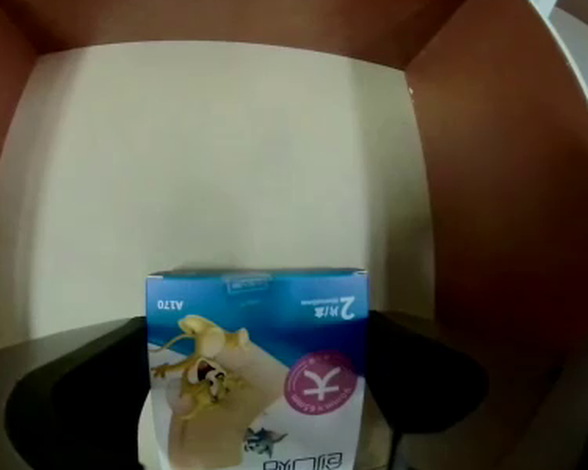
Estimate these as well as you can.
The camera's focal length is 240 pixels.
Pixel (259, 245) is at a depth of 11 centimeters.
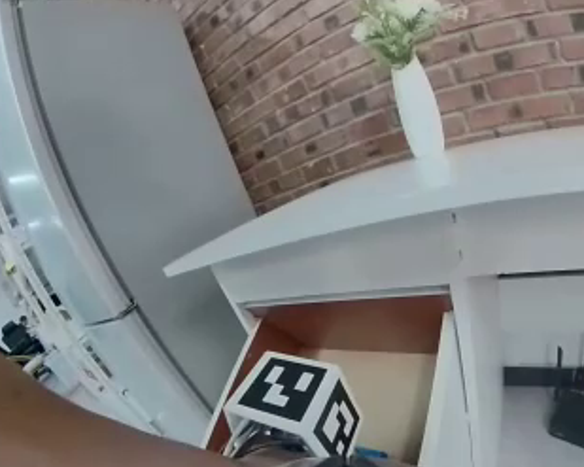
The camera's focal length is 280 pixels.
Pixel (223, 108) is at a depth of 98 centimeters.
